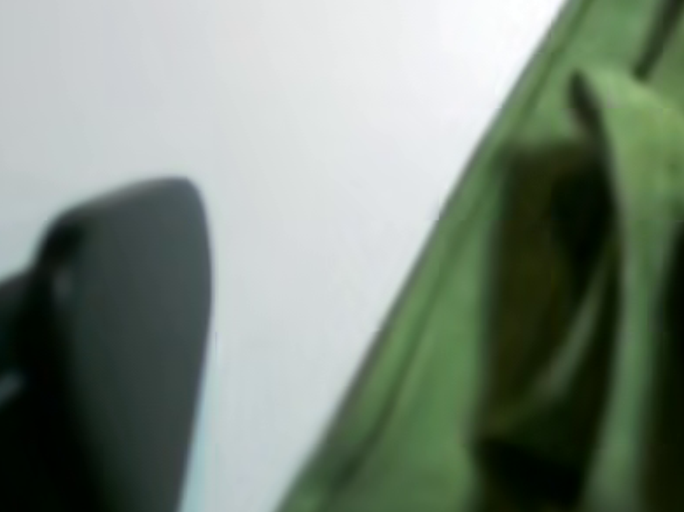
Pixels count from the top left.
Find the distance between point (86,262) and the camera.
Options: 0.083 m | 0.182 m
0.083 m
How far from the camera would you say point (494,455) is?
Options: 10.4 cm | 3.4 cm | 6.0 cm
10.4 cm
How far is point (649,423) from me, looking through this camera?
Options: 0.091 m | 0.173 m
0.091 m
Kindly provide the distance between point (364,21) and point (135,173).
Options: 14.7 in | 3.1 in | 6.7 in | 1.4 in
1.4 in
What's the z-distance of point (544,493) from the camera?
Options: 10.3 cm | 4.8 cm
10.3 cm
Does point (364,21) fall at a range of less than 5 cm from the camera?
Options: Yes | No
No
